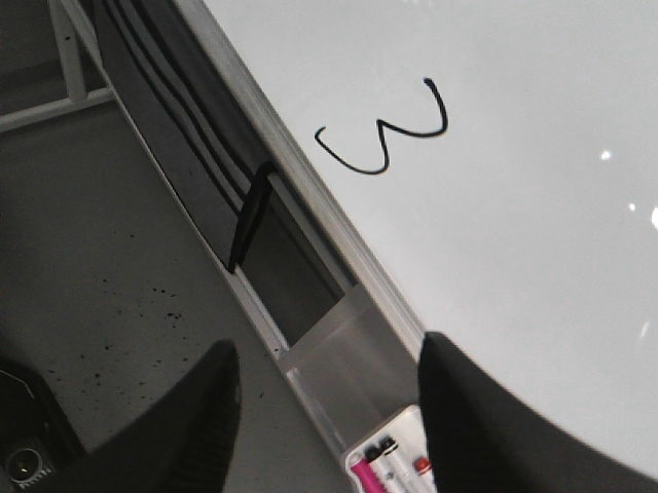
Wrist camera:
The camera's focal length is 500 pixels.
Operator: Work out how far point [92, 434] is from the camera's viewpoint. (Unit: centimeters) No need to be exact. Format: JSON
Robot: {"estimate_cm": 97}
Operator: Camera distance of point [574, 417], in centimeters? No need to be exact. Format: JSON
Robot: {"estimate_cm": 28}
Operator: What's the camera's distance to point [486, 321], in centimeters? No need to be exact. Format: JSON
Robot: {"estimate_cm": 30}
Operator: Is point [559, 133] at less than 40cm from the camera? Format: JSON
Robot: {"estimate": true}
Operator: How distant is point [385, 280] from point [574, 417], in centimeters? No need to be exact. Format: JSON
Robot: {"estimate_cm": 13}
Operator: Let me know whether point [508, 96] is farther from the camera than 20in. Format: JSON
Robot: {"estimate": false}
